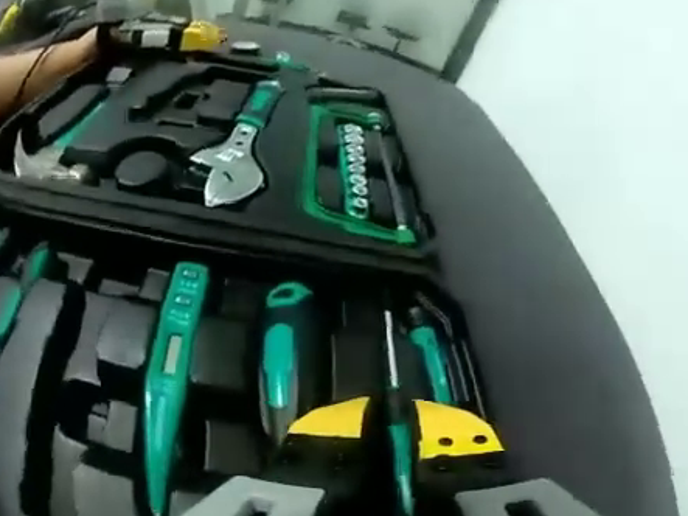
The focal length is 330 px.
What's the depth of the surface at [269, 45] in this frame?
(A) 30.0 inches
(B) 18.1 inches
(B)
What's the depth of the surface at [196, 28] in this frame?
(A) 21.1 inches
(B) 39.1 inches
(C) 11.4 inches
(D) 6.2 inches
(C)
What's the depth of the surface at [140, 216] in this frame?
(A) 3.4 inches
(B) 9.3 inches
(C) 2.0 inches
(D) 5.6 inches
(D)
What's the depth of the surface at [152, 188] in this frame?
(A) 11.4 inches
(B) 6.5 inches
(B)
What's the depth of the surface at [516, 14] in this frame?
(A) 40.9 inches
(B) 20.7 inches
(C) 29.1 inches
(B)
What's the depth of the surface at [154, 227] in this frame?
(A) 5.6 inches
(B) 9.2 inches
(A)
